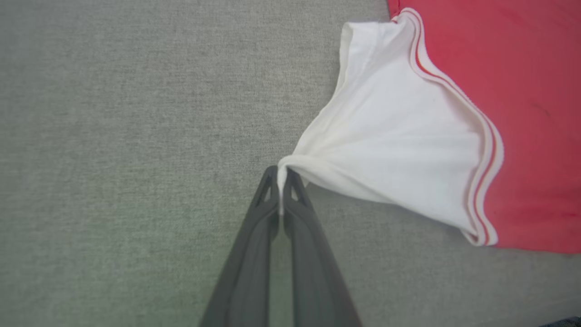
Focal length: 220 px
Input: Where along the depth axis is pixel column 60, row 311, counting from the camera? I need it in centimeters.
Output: about 9.6 cm
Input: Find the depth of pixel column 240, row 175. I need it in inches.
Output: about 4.7 in
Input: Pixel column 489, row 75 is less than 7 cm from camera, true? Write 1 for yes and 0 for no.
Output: 0
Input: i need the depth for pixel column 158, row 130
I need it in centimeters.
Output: about 12.3 cm
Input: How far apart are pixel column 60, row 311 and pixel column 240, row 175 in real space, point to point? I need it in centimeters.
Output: about 10.6 cm
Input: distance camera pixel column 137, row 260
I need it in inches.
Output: about 4.1 in
